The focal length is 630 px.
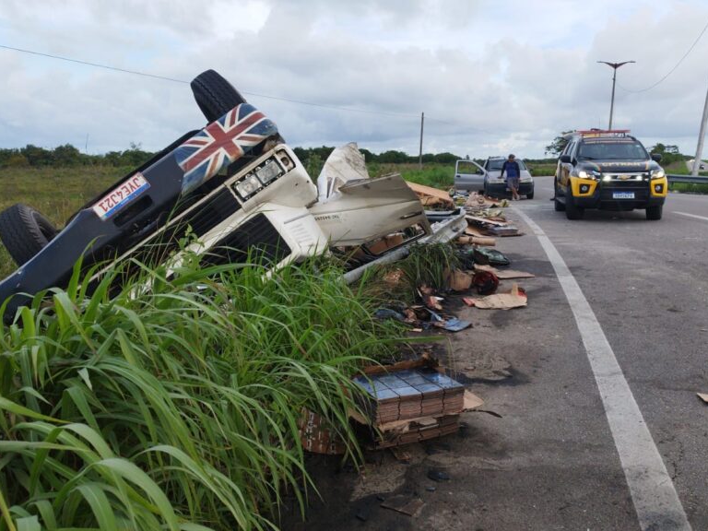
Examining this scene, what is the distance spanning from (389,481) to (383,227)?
3285 millimetres

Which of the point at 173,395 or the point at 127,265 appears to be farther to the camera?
the point at 127,265

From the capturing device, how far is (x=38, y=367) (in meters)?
2.05

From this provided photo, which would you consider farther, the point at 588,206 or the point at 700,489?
the point at 588,206

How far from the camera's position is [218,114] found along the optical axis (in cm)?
512

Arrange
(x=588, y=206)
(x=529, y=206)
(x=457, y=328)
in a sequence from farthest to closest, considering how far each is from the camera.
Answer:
1. (x=529, y=206)
2. (x=588, y=206)
3. (x=457, y=328)

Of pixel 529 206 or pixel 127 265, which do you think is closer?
pixel 127 265

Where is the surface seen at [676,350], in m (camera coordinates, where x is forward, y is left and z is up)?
(4.27, -2.23, -0.59)

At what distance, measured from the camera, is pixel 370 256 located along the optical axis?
624cm

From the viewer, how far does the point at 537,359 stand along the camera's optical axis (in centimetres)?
425

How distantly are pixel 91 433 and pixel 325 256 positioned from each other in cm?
340

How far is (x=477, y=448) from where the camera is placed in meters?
3.03

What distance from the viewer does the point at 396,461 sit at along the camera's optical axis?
2.93 m

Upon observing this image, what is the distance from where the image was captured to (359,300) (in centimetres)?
447

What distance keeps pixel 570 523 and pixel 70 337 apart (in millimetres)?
1956

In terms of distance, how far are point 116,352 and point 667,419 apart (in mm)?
2690

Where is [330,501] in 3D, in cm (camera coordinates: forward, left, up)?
(264, 10, -98)

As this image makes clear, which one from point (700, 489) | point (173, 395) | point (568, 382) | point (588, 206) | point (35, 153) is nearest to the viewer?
point (173, 395)

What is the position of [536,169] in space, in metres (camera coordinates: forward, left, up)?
(60.63, -17.70, 9.36)

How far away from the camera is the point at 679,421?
3.19 meters

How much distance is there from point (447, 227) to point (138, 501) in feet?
20.0

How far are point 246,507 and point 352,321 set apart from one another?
1800 millimetres

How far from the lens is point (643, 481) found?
104 inches
